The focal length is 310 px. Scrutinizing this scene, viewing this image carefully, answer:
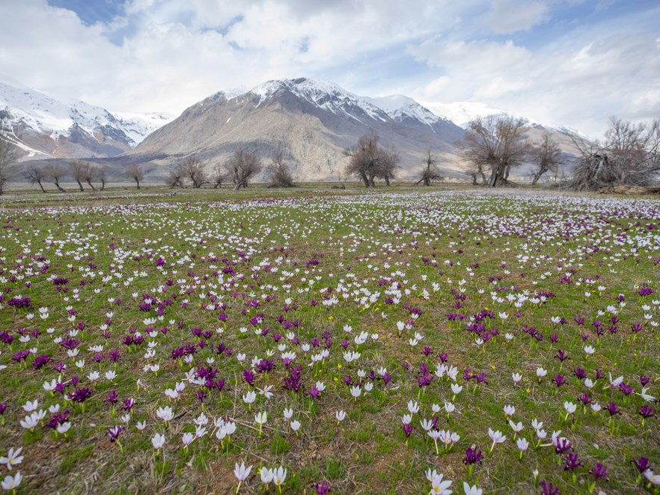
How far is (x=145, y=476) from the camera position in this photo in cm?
337

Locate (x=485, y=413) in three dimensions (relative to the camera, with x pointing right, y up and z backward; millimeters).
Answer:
(2188, -2348, -4400)

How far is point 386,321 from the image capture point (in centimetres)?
710

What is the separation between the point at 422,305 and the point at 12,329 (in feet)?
30.5

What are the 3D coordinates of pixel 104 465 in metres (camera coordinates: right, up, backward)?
(-2.62, -2.52, -3.44)

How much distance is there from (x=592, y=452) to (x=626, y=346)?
333cm

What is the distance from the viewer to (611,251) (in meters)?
12.7

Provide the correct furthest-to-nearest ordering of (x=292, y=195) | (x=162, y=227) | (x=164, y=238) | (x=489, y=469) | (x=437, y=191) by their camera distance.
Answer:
(x=437, y=191)
(x=292, y=195)
(x=162, y=227)
(x=164, y=238)
(x=489, y=469)

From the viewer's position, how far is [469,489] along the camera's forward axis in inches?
121

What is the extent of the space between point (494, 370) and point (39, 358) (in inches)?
302

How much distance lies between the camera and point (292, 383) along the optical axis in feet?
15.0

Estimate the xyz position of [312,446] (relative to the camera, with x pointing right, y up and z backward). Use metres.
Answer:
(-0.23, -2.52, -3.87)

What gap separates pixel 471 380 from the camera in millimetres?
5053

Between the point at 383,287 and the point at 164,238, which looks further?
the point at 164,238

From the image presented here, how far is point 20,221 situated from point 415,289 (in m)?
27.0

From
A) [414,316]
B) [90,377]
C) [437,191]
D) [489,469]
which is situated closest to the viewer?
[489,469]

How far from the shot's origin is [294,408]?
175 inches

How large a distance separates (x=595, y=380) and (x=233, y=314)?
22.8 ft

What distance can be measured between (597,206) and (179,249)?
31.5m

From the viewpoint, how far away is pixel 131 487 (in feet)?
10.6

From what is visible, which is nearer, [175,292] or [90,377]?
[90,377]

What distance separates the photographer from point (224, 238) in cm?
1558

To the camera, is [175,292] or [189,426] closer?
[189,426]
